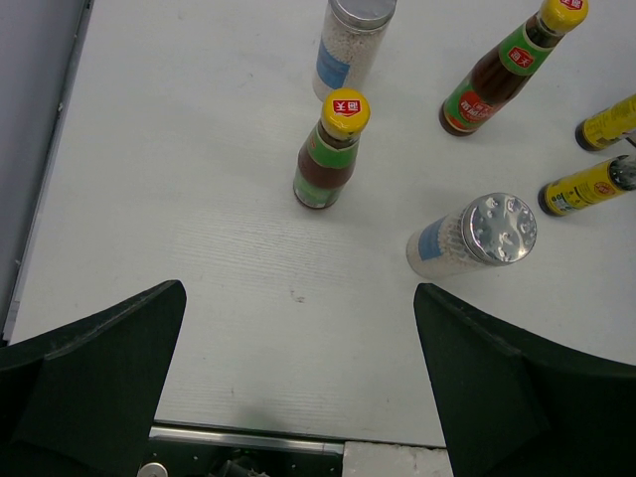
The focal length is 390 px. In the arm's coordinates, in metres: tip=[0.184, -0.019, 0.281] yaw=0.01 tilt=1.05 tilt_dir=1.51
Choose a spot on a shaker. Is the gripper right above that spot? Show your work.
Shaker: at (478, 237)
Where the gripper would land: (280, 302)
Gap right in the image ≈ 0.146 m
Gap up in the image ≈ 0.047 m
Image right, in the arm's axes = (cos(yaw), sin(yaw)) = (cos(0.01), sin(0.01)) = (1.000, 0.010)
Image up, in the arm's axes = (-sin(yaw), cos(yaw)) = (-0.010, 1.000)
Move = gap right · image right + gap up · image up = 0.146 · (1.000, 0.010) + 0.047 · (-0.010, 1.000) = (0.146, 0.048) m
Goal = tip + move = (0.184, -0.019) + (0.146, 0.048) = (0.330, 0.029) m
Length of the move = √(0.146² + 0.048²) = 0.154 m
Lined up (within 0.02 m)? 0.154 ≥ 0.02, so no
